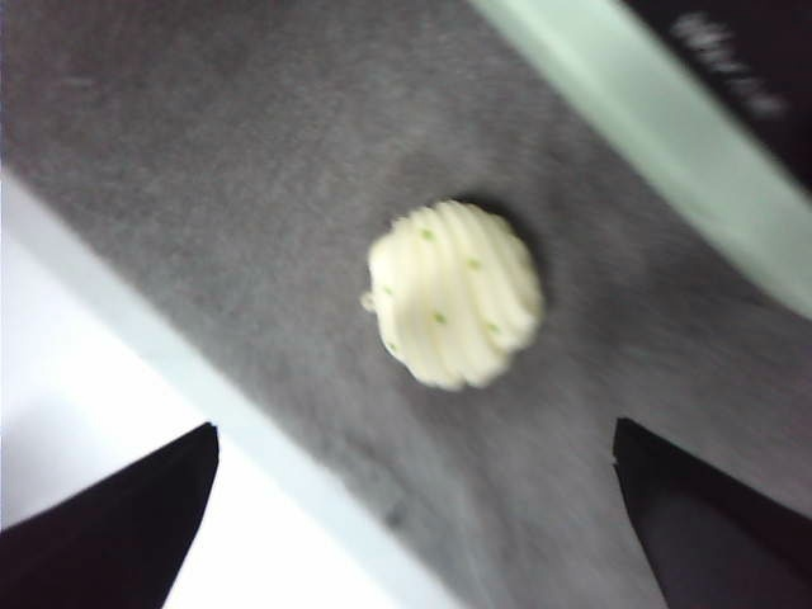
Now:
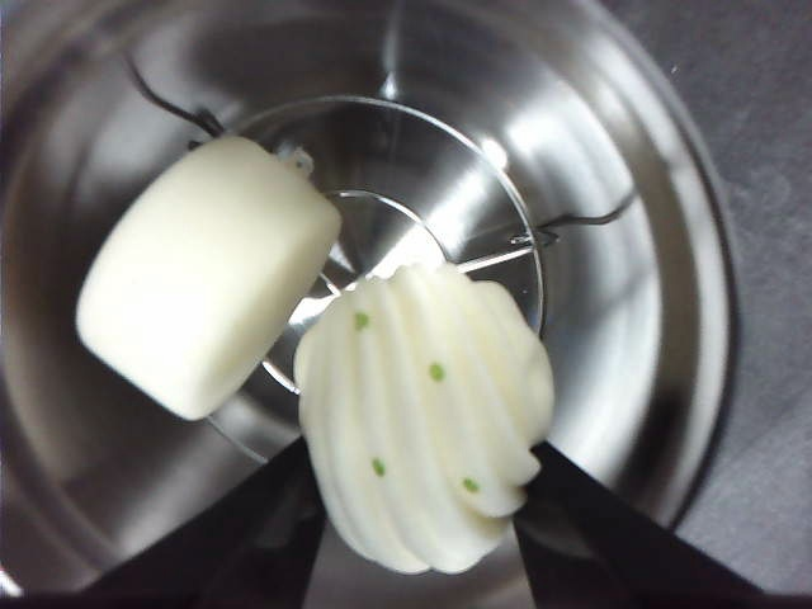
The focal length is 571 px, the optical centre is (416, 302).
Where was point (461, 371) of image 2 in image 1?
moved
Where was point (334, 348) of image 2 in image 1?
moved
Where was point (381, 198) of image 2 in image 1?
out of view
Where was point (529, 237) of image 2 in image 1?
out of view
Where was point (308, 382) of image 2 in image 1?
moved
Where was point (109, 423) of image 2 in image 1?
out of view
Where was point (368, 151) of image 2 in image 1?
out of view
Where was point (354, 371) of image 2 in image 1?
moved
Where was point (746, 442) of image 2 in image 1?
out of view
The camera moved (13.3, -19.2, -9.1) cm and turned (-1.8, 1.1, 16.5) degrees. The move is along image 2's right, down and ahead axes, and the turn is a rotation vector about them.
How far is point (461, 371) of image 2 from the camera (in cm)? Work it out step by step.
Match in image 1: it moved, so can't triangulate
Depth by eye ≈ 8.7 cm
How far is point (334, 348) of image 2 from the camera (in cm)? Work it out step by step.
Match in image 1: it moved, so can't triangulate
Depth by eye ≈ 9.7 cm
